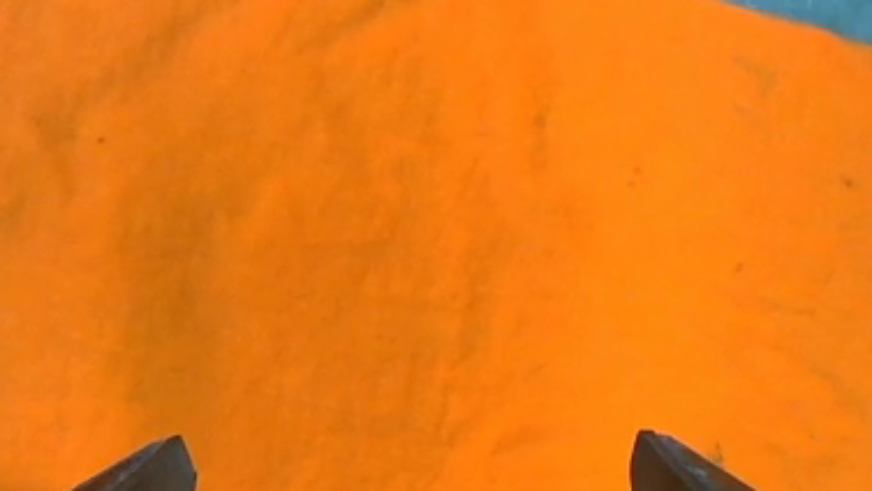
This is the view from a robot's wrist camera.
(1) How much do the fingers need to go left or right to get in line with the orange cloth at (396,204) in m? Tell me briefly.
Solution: Estimate: 0.005 metres left.
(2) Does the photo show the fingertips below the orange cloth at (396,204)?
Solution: Yes.
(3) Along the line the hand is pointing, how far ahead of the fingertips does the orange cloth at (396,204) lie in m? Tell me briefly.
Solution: Something like 0.147 metres.
